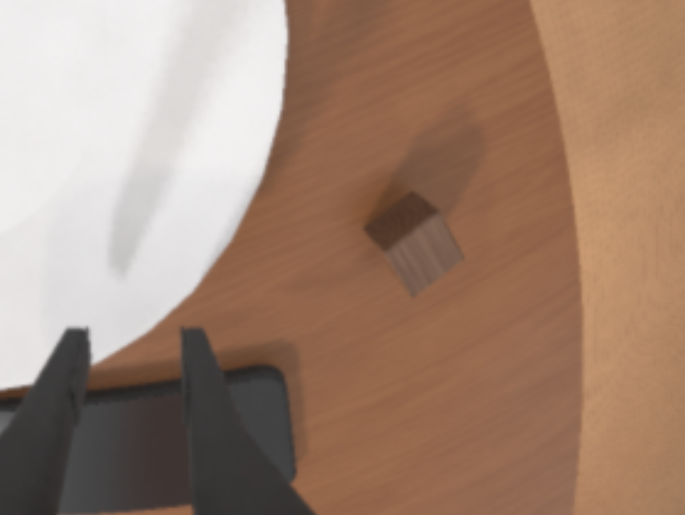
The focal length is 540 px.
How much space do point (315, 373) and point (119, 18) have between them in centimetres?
14.9

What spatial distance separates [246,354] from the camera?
0.652 feet

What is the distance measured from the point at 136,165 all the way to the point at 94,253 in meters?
0.032

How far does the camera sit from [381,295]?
0.205m

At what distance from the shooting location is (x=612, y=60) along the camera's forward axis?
100.0cm

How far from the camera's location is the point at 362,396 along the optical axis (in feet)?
0.737

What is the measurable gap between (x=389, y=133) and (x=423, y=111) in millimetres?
15

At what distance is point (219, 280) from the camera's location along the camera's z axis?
7.19 inches

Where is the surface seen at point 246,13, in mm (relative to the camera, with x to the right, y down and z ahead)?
(-24, -66, 133)

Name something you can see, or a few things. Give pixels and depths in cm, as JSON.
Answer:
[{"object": "cube", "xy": [413, 244], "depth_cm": 17.3}, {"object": "phone", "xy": [131, 440], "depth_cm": 19.3}]

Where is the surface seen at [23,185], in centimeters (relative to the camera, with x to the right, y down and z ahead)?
(-9.8, -2.0, 14.4)

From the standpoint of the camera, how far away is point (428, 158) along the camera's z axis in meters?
0.188

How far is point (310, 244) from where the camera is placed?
0.187 m

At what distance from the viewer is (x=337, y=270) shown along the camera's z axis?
0.639 ft
